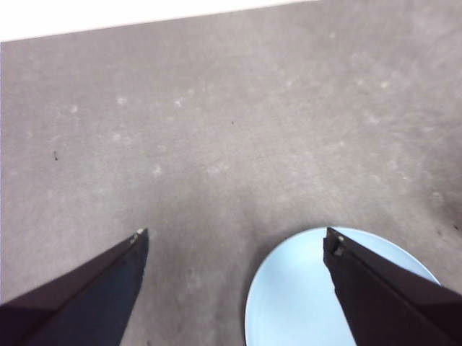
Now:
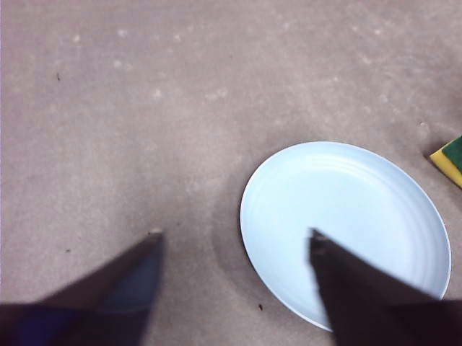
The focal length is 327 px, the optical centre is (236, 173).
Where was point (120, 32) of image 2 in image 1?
[119, 99]
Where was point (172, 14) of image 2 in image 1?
[172, 76]
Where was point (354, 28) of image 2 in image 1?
[360, 82]
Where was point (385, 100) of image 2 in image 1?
[395, 167]
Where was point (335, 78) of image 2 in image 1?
[341, 143]
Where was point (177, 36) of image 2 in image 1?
[178, 101]
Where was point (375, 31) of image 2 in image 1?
[381, 84]
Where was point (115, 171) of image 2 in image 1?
hidden
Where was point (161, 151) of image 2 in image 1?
[161, 240]
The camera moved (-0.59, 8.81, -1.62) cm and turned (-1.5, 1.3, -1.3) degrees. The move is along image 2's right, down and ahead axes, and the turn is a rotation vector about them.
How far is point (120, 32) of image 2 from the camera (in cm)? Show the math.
Same point in image 1: (119, 99)
Lens distortion: small
Corrected for the turn = (119, 99) rotated by (1.5, -1.3, 1.3) degrees = (112, 87)
Shift in y = 87 − 32 = 55 px
Pixels from centre = 87 − 173 = -86 px
Depth = (focal length × move down − pixels from centre × move ahead) ÷ shift = (327 × 8.81 − (-86) × (-1.62)) ÷ 55 = (2880.87 − 139.32) ÷ 55 = 2741.55 ÷ 55 = 49.8 cm
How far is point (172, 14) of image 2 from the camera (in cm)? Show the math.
Same point in image 1: (172, 76)
Lens distortion: small
Corrected for the turn = (172, 76) rotated by (1.5, -1.3, 1.3) degrees = (166, 65)
Shift in y = 65 − 14 = 51 px
Pixels from centre = 65 − 173 = -108 px
Depth = (focal length × move down − pixels from centre × move ahead) ÷ shift = (327 × 8.81 − (-108) × (-1.62)) ÷ 51 = (2880.87 − 174.96) ÷ 51 = 2705.91 ÷ 51 = 53.1 cm
